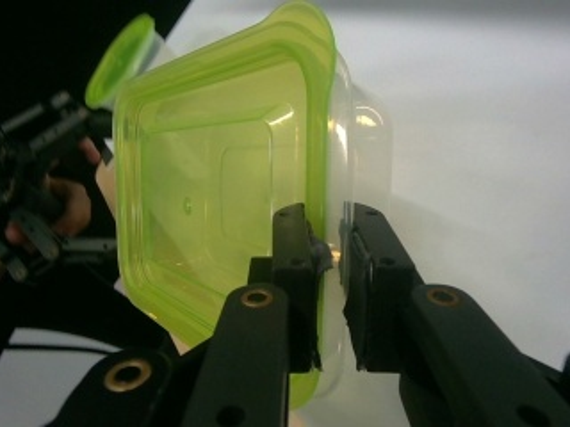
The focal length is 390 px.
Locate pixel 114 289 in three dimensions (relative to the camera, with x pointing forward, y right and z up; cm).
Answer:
(49.4, -21.6, -9.6)

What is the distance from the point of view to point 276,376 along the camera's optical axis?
5.5 centimetres

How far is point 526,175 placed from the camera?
150 millimetres

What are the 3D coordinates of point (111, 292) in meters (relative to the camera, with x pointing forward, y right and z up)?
(0.492, -0.219, -0.100)

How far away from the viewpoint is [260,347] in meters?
0.060

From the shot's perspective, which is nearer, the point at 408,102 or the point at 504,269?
the point at 504,269

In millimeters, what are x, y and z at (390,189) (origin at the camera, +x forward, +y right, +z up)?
(188, 52, 12)

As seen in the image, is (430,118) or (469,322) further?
(430,118)

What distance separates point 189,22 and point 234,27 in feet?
0.390

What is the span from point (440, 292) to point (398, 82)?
0.546 ft

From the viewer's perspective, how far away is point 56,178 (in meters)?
0.360

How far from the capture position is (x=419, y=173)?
18.1cm

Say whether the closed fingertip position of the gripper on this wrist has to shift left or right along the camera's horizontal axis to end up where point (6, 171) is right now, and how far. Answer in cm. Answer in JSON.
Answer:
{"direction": "left", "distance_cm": 20.5}

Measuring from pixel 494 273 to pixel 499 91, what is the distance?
0.083m

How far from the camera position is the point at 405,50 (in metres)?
0.217

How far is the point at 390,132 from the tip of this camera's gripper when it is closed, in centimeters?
11.0

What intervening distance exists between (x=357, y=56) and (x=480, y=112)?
0.320 feet

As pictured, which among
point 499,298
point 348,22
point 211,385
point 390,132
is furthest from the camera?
point 348,22

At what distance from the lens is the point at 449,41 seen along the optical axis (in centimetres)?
19.9

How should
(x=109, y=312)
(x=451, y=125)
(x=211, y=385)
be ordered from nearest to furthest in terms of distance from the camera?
(x=211, y=385) < (x=451, y=125) < (x=109, y=312)

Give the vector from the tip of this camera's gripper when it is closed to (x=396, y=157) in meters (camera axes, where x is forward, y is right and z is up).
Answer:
(0.081, 0.045, 0.035)

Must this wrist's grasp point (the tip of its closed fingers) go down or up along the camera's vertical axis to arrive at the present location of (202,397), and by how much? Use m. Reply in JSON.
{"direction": "down", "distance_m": 0.018}

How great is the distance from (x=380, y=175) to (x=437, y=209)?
0.107 ft

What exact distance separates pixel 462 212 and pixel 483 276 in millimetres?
29

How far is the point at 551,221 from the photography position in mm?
138

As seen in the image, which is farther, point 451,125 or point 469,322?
point 451,125

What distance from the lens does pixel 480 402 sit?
4.8 centimetres
